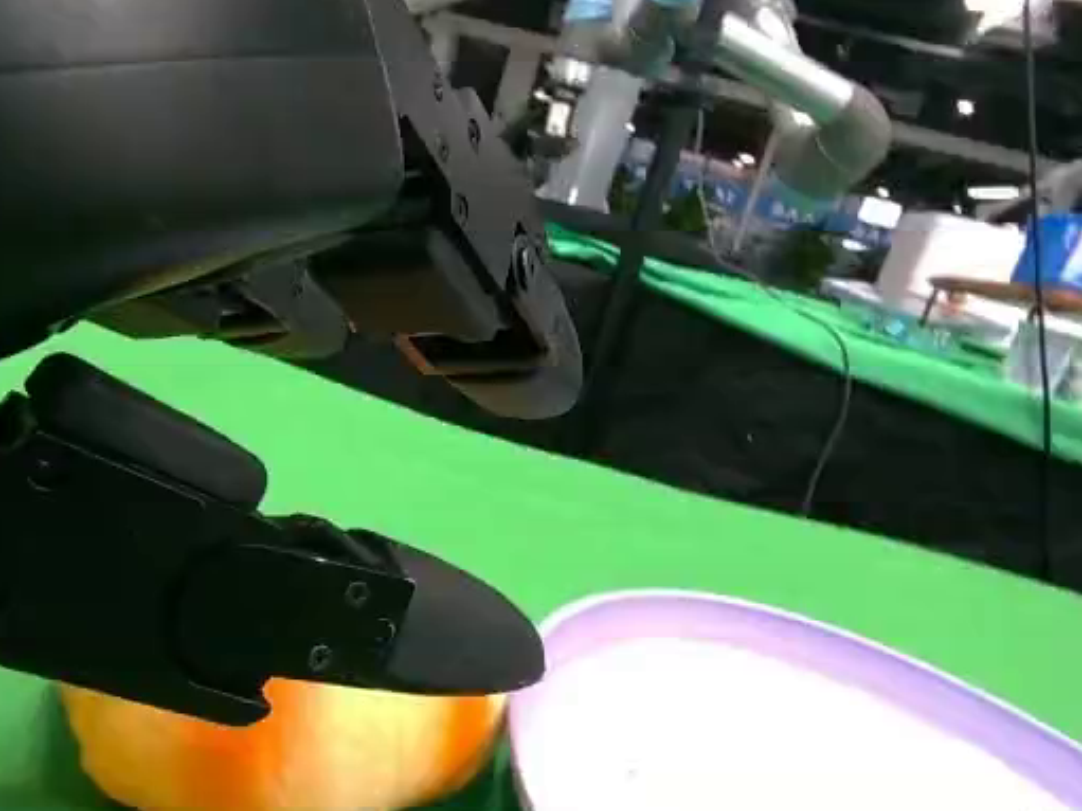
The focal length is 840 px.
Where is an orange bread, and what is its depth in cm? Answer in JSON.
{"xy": [286, 754], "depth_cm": 15.1}
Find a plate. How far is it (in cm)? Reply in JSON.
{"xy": [831, 657], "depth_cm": 27.4}
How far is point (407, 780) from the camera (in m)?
0.17
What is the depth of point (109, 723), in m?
0.15
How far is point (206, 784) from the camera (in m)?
0.15
